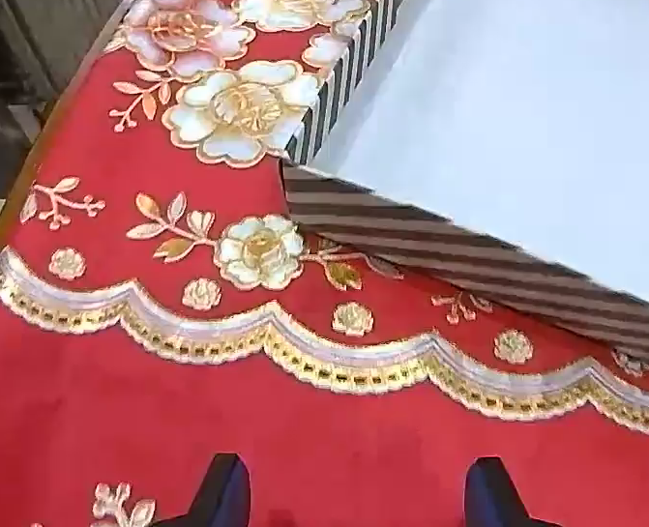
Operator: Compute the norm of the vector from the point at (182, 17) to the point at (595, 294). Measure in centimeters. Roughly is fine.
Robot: Close to 21 centimeters.
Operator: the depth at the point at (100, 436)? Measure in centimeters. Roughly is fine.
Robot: I'd say 17 centimeters.
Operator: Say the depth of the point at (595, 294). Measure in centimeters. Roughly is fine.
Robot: Depth: 15 centimeters.
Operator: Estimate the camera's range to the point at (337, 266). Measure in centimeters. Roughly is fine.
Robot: The point at (337, 266) sits about 20 centimeters away.
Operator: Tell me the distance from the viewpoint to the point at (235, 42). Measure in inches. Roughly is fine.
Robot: The camera is 10 inches from the point at (235, 42).
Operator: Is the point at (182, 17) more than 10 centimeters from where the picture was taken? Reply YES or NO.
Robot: YES
